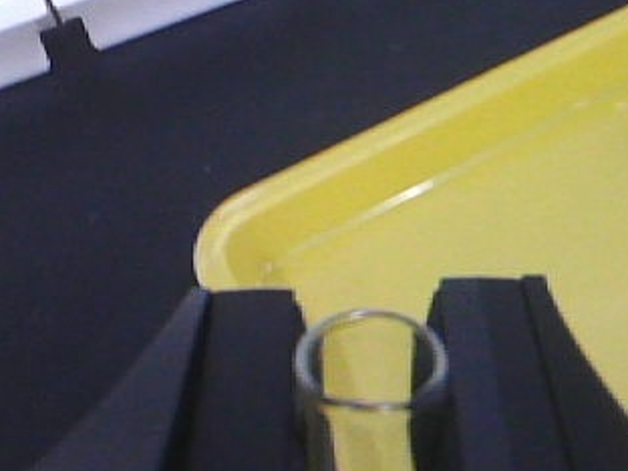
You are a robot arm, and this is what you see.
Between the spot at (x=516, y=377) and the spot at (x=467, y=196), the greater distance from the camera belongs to the spot at (x=467, y=196).
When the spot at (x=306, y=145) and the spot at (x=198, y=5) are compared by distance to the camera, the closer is the spot at (x=306, y=145).
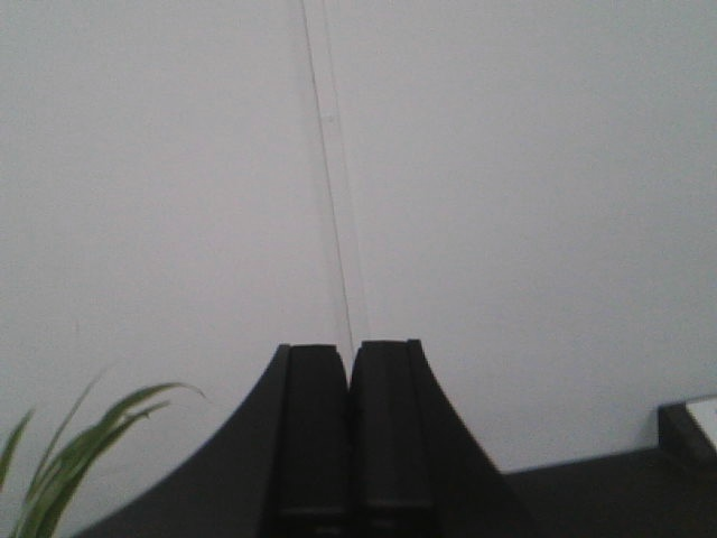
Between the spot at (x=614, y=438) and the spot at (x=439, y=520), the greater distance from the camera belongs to the spot at (x=614, y=438).
